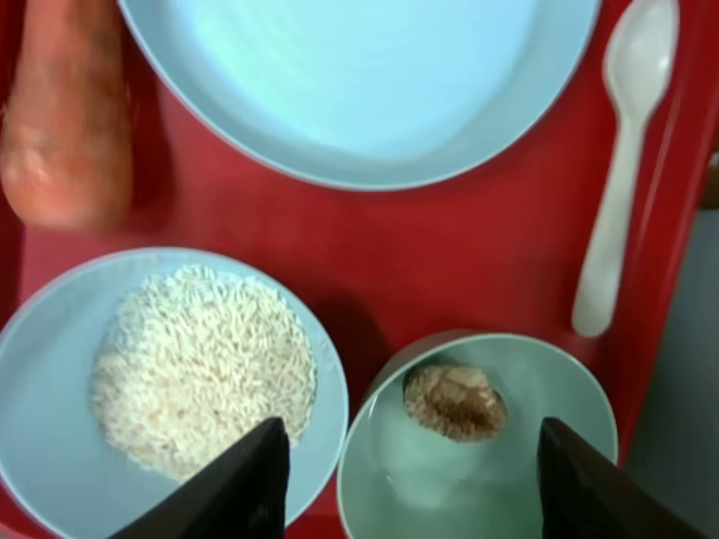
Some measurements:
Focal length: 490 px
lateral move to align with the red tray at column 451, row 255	right: 0.016 m
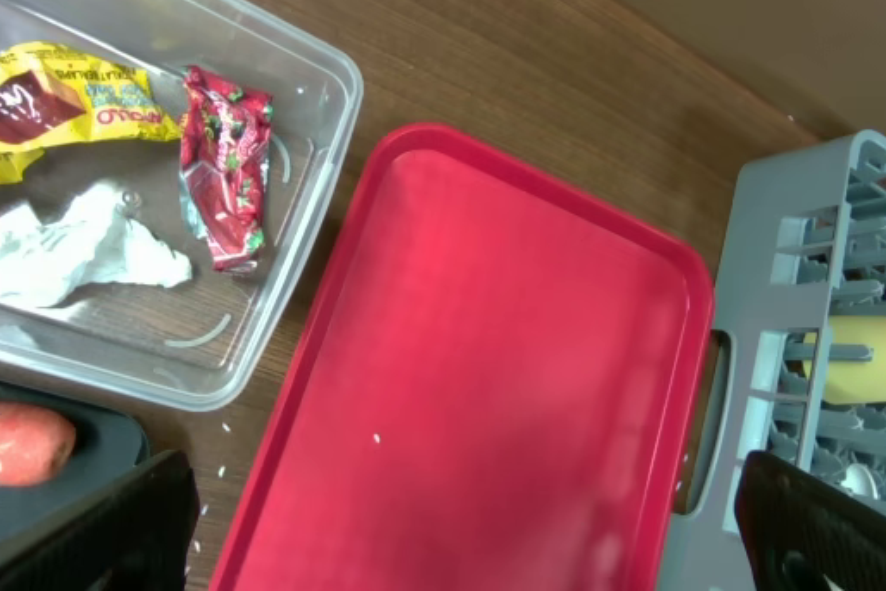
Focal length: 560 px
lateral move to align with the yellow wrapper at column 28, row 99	left: 0.213 m
